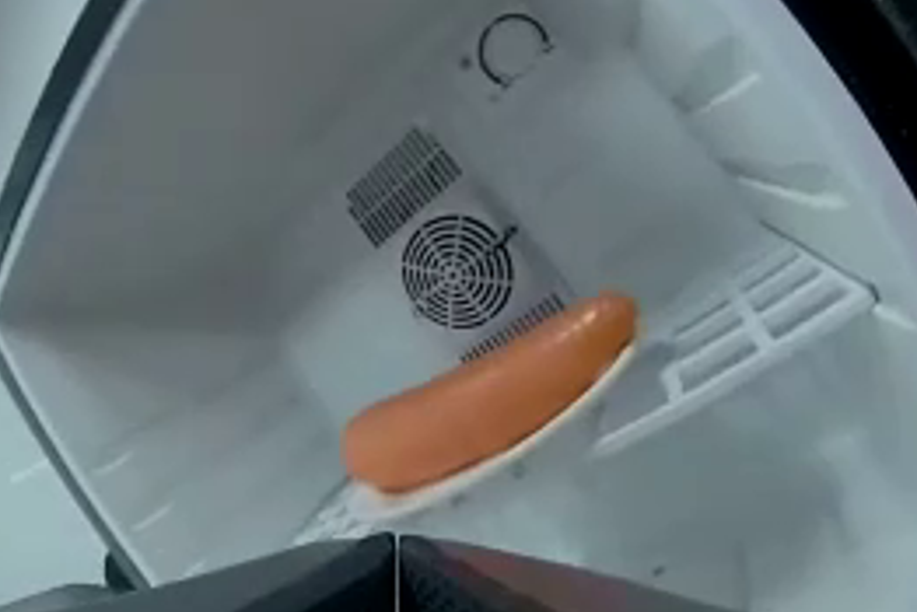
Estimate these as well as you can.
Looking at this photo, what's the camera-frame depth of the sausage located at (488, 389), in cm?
21.9cm
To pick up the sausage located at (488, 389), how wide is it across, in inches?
1.6in
